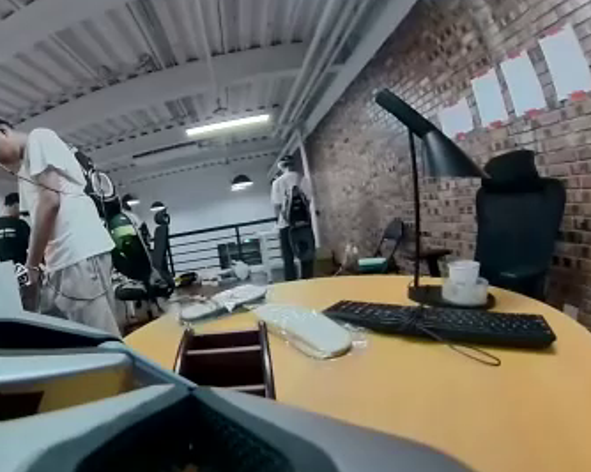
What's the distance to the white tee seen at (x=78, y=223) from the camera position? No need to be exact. 3ft
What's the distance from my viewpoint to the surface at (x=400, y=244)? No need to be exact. 9ft
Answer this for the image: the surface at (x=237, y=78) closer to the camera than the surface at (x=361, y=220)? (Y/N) Y
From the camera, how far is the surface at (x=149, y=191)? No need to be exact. 15ft
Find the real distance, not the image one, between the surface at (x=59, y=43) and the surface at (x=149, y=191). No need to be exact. 10ft
